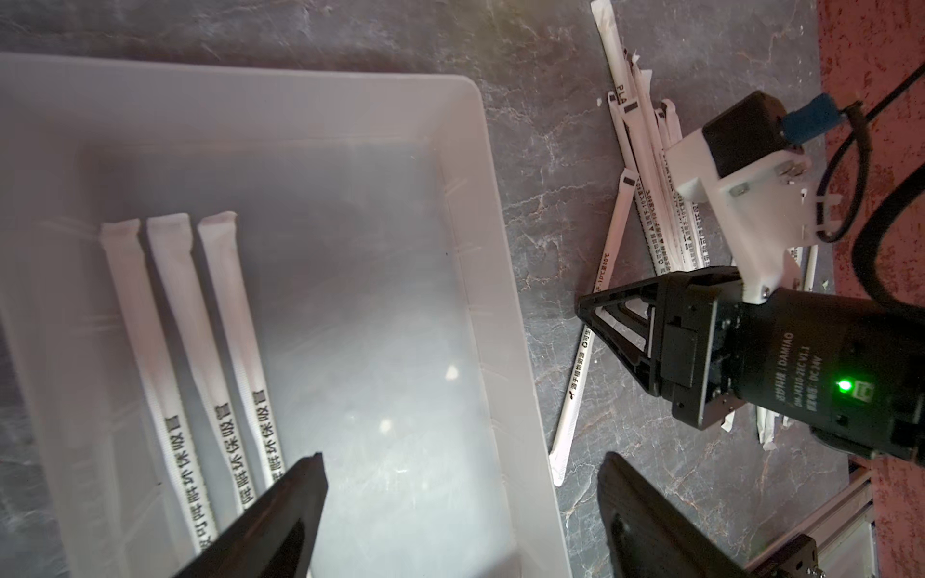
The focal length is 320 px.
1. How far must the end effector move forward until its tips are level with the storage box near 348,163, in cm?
About 13.2 centimeters.
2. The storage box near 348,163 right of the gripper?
No.
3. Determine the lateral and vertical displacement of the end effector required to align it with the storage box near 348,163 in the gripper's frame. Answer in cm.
Left by 6.3 centimeters; up by 6.3 centimeters.
